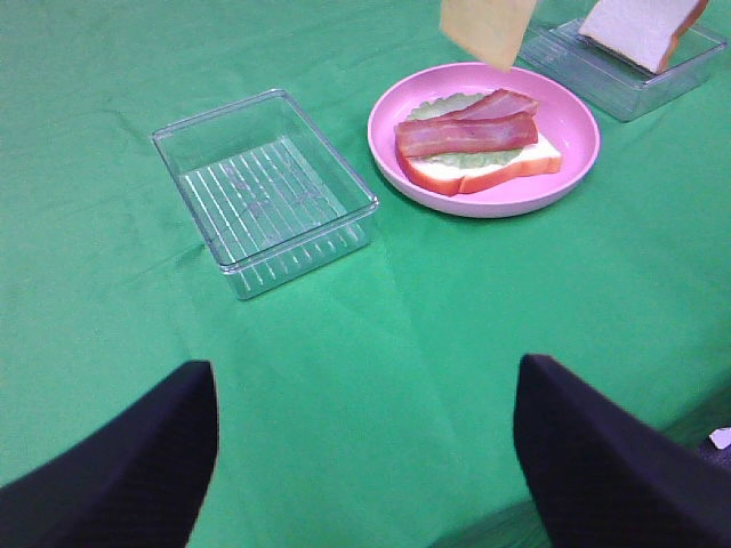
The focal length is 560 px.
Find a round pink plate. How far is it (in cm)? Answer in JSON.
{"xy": [564, 119], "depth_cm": 55.0}
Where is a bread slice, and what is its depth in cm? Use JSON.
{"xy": [641, 29], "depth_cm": 61.1}
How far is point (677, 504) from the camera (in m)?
0.067
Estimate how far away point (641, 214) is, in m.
0.486
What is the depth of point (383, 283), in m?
0.448
